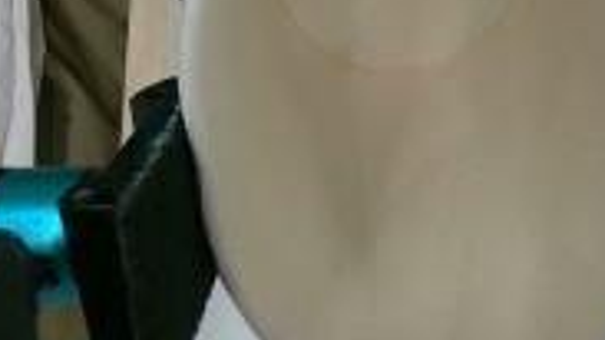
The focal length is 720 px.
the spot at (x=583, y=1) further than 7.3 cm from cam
Yes.
